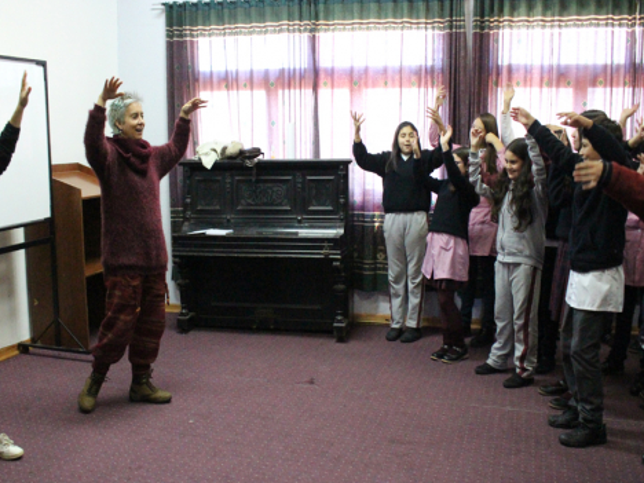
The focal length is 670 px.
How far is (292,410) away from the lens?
345cm

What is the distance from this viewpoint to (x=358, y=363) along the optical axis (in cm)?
424

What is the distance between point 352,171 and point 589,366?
2649mm

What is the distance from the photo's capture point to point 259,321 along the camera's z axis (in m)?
4.99

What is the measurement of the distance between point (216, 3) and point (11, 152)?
2895 millimetres

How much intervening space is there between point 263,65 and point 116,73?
1.30 metres

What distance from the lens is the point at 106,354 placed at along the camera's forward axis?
338cm

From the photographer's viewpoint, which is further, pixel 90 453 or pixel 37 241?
pixel 37 241

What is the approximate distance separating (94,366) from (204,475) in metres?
1.02

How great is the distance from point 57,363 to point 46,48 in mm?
2202

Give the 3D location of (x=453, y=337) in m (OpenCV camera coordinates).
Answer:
(0.84, 0.62, 4.31)

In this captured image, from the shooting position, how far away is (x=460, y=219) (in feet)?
14.2

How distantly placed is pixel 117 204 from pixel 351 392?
1.61 meters

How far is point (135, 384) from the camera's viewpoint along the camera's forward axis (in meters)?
3.53

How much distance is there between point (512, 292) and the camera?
3.79 m

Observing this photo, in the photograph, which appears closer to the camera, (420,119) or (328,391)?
(328,391)

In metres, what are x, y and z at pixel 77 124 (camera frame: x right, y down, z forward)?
(-1.85, -0.88, 5.08)

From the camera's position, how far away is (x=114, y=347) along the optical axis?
3373 mm

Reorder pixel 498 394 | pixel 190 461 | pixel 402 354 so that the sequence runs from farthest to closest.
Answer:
pixel 402 354 > pixel 498 394 > pixel 190 461

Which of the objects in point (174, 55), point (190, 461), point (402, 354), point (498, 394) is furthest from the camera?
point (174, 55)

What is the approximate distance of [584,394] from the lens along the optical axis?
2967 millimetres

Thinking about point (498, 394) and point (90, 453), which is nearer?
point (90, 453)

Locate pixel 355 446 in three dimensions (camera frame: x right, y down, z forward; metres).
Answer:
(0.15, 0.93, 3.04)
